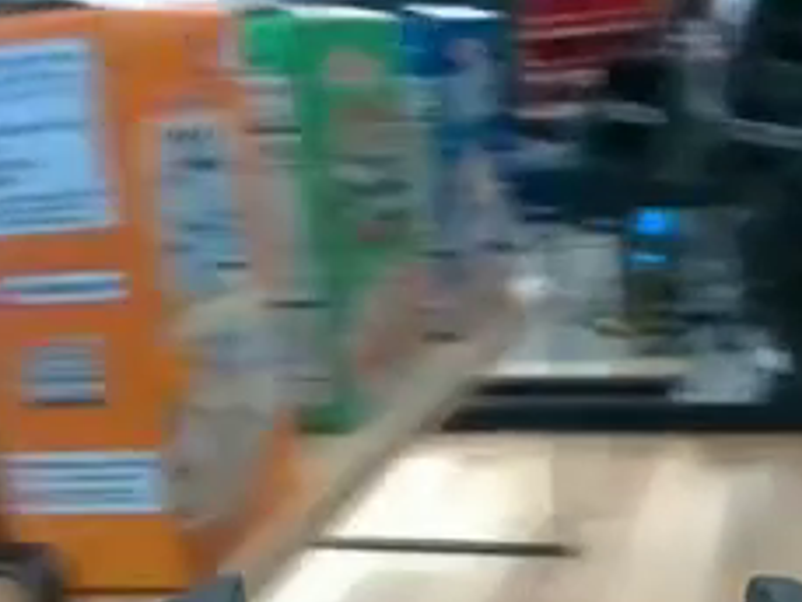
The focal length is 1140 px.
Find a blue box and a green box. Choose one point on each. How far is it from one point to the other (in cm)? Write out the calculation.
Blue box: pixel (460, 36), depth ≈ 44.0 cm
Green box: pixel (327, 78), depth ≈ 33.3 cm
Gap across the image ≈ 6.7 cm
Depth gap = 44.0 - 33.3 = 10.7 cm
Distance = √(gap across the image² + depth gap²) = √(6.7² + 10.7²) = 12.6 cm
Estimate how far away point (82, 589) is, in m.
0.251
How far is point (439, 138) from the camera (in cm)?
42.7
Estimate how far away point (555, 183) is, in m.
1.189
